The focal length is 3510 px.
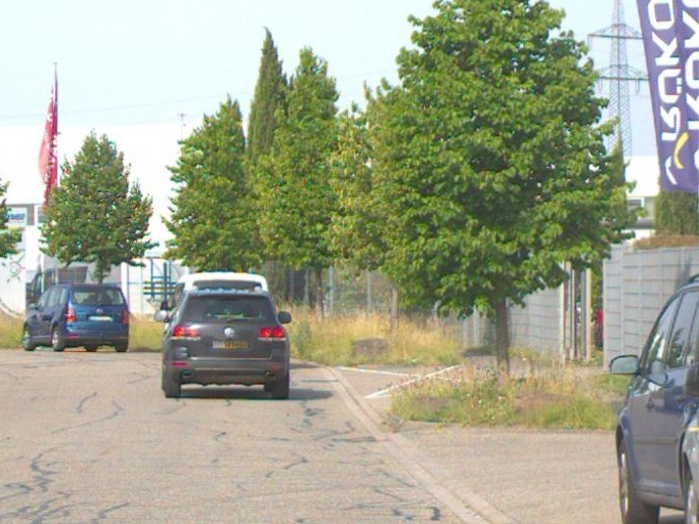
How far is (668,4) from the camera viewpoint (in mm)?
51240

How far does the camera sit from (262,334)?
5265 centimetres

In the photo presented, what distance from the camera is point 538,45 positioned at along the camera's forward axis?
4262 cm

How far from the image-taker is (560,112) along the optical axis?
138 feet

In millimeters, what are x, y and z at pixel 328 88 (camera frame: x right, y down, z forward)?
(-480, -3757, 76672)

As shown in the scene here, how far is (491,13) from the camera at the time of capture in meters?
43.7

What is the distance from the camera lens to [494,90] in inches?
1660

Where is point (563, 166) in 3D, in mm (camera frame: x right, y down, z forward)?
(2580, -1144, 42411)

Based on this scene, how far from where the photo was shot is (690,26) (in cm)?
5141

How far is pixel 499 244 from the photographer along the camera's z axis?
42.0 m

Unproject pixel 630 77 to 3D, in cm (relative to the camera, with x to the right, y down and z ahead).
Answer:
(340, -222, 4257)

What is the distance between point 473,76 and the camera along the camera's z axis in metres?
42.3
